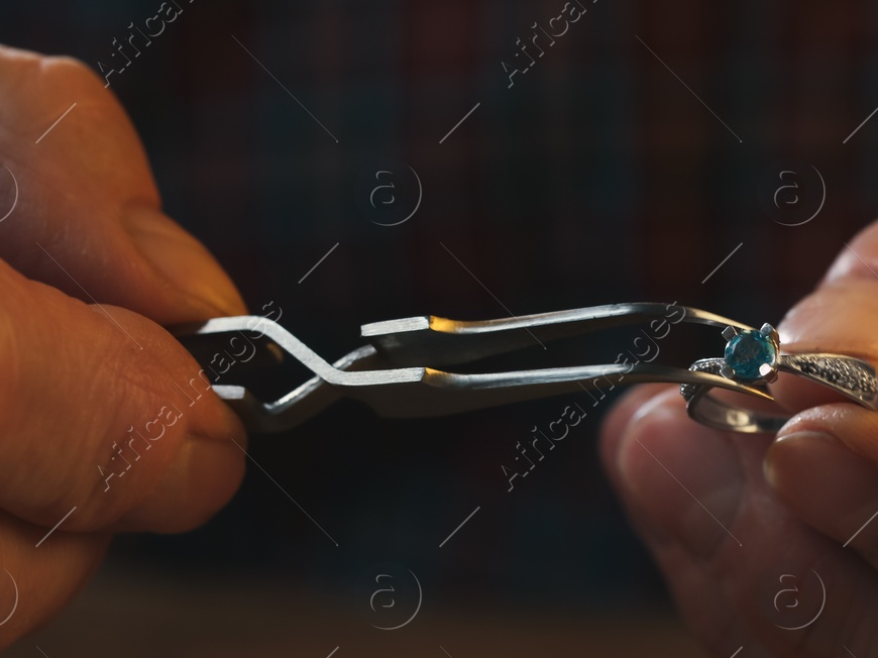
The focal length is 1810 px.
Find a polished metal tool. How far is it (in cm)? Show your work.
Position in the image: (436, 350)
Endpoints: (214, 374), (747, 326)
Span in the image = √((747 - 214)² + (374 - 326)²) = 535 px
Physical span ≈ 5.4 cm
Depth = focal length · physical span / span in the image = 1810 · 5.4 / 535 = 18.3 cm
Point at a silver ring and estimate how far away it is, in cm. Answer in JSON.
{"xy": [764, 369], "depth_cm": 18.4}
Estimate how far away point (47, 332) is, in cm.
17.0
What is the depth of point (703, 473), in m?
0.21
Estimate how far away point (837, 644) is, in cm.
20.2
